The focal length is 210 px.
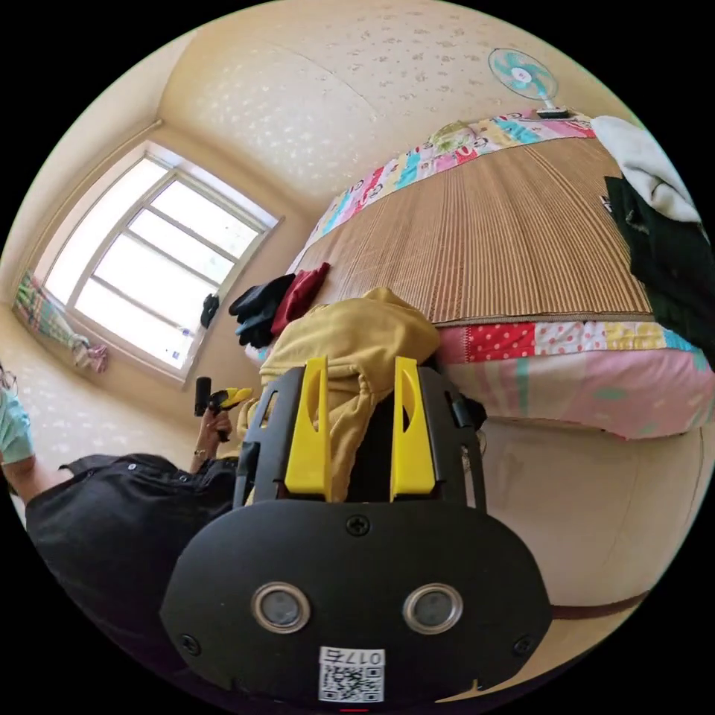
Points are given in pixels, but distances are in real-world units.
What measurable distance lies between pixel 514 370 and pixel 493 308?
0.118 metres

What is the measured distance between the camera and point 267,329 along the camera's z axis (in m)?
1.086

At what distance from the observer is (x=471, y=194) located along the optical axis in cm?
50.1

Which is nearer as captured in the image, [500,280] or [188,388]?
[500,280]

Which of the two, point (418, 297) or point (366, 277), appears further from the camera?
point (366, 277)

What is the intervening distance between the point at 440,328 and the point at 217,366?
6.904ft

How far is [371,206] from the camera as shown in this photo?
103.0cm

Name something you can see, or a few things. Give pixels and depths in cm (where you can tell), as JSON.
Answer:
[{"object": "yellow long sleeve", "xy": [350, 335]}, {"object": "window", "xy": [148, 261]}, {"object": "brown striped mat", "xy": [506, 239], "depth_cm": 36.0}, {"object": "fan", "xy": [520, 74]}]

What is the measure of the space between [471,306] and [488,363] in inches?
4.56

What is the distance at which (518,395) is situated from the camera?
36.4 cm

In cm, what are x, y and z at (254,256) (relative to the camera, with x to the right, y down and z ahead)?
(-109.2, -116.2, 188.8)

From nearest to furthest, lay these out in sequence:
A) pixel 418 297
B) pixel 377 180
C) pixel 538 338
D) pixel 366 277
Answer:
pixel 538 338 < pixel 418 297 < pixel 366 277 < pixel 377 180

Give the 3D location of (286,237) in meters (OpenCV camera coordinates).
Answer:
(-0.818, -1.485, 2.067)

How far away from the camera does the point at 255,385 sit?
6.672 feet

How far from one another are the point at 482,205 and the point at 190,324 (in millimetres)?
2506

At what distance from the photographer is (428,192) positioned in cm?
69.1

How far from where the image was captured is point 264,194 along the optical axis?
1810 millimetres

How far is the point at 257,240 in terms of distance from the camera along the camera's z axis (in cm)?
201.2
